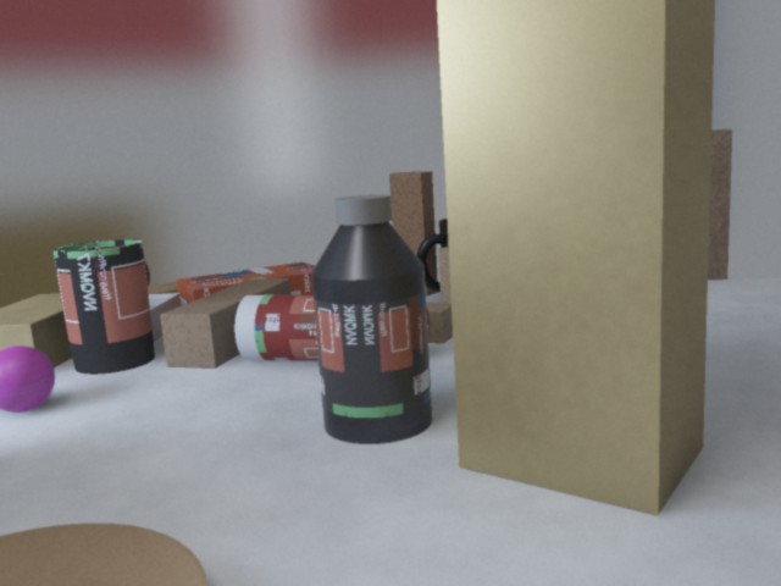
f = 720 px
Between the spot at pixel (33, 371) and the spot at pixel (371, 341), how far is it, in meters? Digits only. 0.23
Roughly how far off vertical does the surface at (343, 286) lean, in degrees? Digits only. 1
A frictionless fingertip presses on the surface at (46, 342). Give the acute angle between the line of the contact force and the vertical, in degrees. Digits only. 90
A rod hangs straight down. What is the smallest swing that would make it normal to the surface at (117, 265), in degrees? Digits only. 90
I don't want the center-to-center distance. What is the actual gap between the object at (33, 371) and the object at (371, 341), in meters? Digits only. 0.19
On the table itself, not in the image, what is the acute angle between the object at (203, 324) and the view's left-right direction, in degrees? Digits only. 73
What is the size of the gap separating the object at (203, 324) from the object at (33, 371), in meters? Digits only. 0.08
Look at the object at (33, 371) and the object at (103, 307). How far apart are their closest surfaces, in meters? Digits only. 0.05
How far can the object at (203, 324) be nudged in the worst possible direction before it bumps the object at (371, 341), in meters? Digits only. 0.14
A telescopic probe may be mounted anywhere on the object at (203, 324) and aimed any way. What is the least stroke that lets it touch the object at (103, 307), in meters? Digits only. 0.02
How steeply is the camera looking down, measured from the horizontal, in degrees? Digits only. 12
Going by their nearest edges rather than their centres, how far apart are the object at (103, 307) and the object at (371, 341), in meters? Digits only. 0.20
